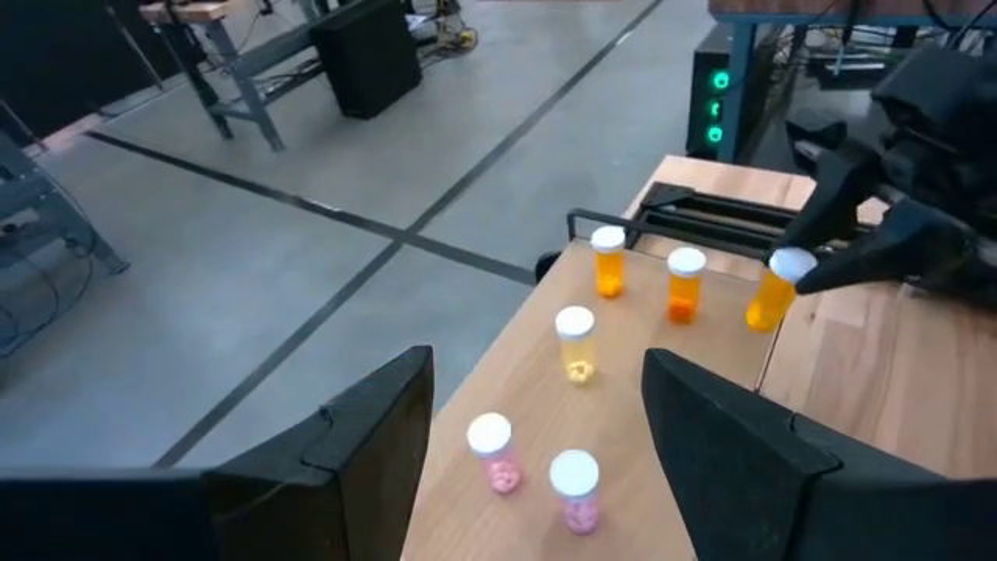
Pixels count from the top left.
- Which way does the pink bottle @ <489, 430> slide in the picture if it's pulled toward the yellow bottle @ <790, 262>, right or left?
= right
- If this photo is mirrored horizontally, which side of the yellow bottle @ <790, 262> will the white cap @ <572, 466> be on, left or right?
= right
